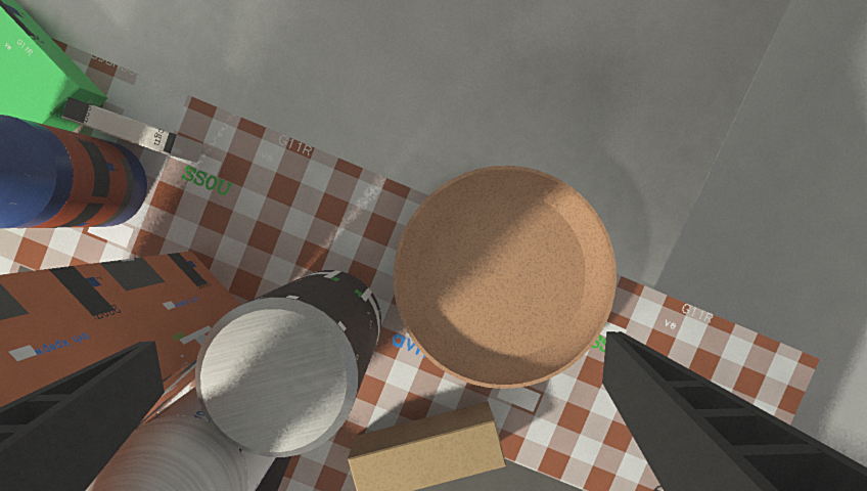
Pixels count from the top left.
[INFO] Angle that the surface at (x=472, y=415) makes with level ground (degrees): 90
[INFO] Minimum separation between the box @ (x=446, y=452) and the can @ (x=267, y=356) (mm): 44
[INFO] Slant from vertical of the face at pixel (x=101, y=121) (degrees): 90
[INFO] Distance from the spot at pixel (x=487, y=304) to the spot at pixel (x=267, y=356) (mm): 155
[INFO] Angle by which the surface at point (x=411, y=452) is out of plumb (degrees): 90
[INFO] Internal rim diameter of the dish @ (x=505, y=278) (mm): 131
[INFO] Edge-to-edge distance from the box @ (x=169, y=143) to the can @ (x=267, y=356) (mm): 97
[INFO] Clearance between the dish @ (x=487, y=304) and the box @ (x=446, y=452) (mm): 16
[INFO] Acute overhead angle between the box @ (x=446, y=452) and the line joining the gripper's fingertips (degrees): 13
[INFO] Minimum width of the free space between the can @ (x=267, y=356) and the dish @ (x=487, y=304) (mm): 12
